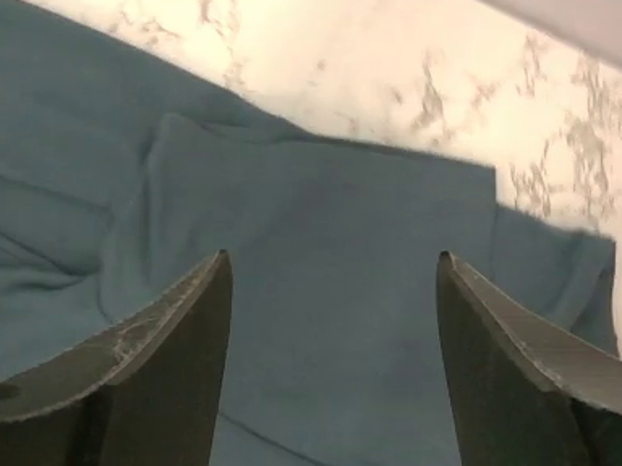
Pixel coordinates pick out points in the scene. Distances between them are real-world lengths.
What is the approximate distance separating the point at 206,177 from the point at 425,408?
0.170 m

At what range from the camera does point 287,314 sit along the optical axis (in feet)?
1.094

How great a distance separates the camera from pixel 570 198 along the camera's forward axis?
0.368m

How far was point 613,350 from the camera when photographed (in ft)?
1.139

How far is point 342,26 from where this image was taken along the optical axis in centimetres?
38.1

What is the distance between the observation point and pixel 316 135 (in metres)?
0.362

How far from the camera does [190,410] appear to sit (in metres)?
0.111

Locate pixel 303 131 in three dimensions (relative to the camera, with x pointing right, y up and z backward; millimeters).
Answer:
(-4, 58, -360)

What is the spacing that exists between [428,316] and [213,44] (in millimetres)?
201

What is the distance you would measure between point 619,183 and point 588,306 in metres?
0.080

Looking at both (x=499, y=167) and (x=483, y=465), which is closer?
(x=483, y=465)

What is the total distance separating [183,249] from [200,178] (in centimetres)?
4.0

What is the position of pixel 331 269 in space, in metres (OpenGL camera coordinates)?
(0.011, -0.019, -0.343)

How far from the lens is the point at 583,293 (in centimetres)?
35.3

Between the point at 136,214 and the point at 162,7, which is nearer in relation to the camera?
the point at 136,214

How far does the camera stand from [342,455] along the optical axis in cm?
31.0

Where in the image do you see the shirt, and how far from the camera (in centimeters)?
(311, 266), 34.3 centimeters

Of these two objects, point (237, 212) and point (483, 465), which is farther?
point (237, 212)
